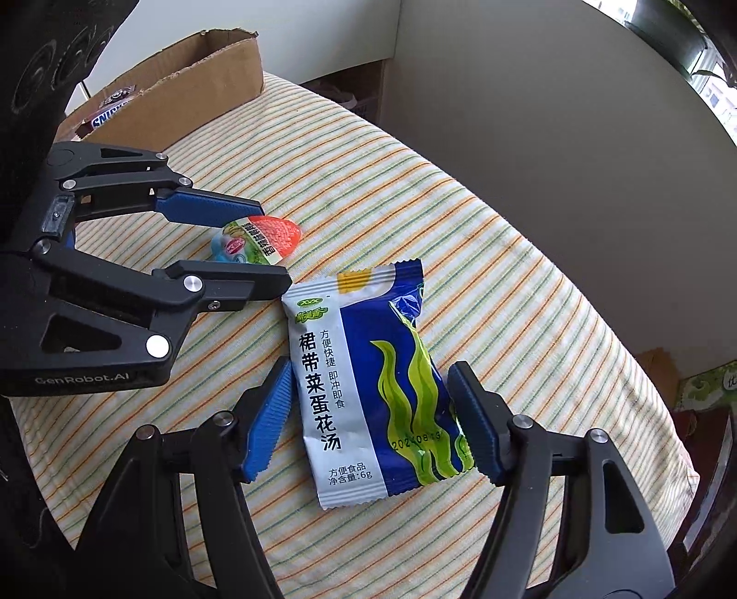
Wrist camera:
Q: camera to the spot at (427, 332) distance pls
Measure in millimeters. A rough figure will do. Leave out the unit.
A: 128
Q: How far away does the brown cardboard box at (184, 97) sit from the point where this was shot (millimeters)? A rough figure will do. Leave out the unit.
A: 146
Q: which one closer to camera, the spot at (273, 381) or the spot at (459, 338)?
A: spot at (273, 381)
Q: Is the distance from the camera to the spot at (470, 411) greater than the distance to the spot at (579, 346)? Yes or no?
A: no
